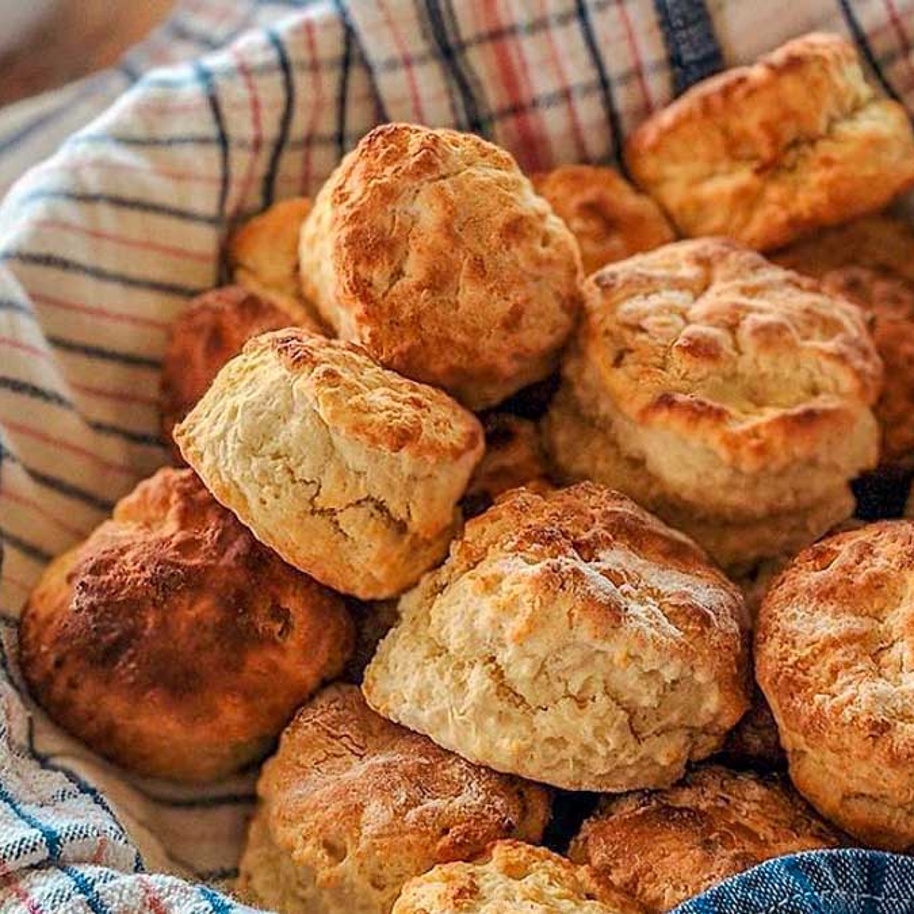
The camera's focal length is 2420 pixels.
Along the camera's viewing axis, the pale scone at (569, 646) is 16.0 inches out.
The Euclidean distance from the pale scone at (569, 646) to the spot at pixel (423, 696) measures 1.1 inches.
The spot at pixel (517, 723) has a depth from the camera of 16.0 inches.
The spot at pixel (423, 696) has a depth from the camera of 16.4 inches.
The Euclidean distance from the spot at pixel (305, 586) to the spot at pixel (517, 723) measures 2.2 inches.
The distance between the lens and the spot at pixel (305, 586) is 17.4 inches.
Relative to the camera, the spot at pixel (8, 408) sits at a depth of 18.8 inches.
